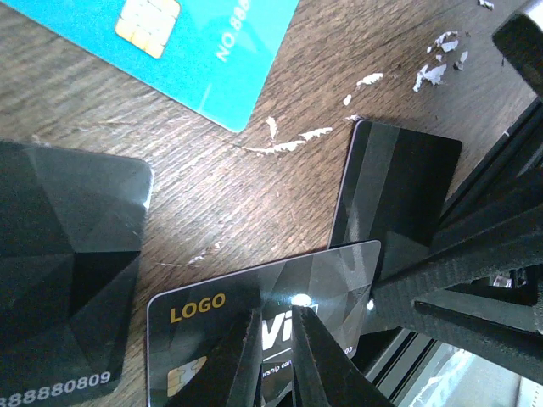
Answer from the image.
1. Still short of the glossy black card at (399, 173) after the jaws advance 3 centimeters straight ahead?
Yes.
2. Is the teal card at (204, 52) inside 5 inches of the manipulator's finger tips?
Yes.
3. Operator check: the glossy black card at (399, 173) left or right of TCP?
right
